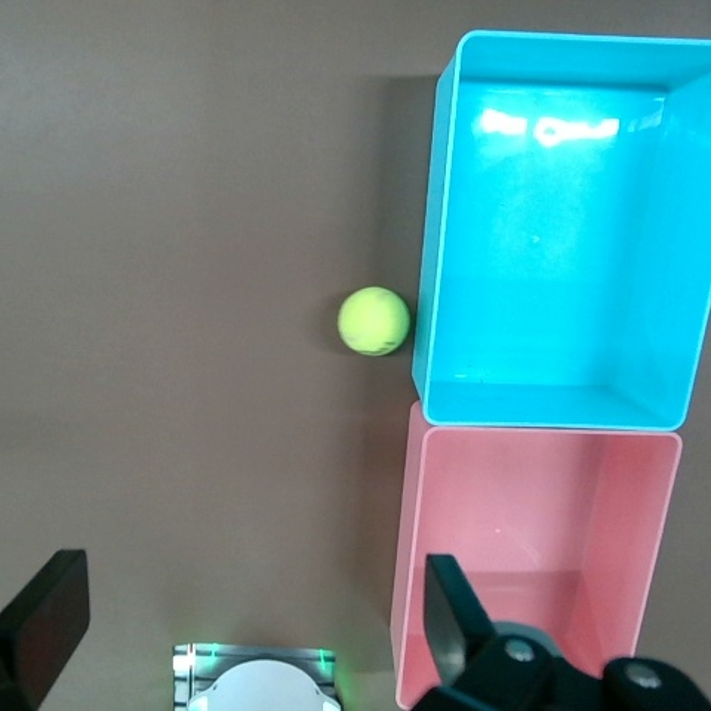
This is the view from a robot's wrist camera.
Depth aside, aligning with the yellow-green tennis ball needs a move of 0.083 m to the right and 0.056 m up.
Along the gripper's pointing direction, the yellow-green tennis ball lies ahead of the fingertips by 0.378 m.
